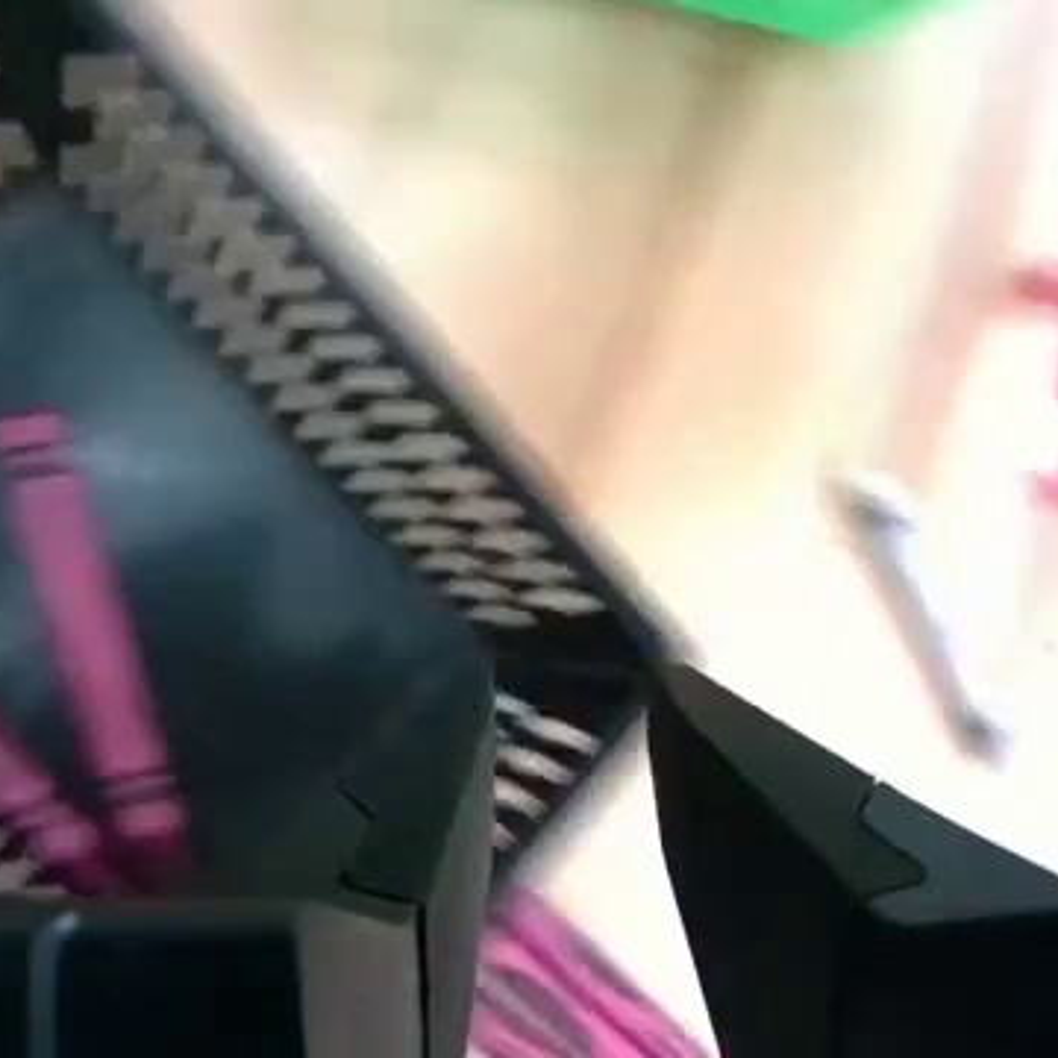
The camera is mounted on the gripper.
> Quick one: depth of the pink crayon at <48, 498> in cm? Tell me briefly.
In this image, the depth of the pink crayon at <48, 498> is roughly 17 centimetres.
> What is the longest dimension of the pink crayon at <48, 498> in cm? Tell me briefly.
The longest side of the pink crayon at <48, 498> is approximately 9 centimetres.
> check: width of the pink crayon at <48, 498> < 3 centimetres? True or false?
True
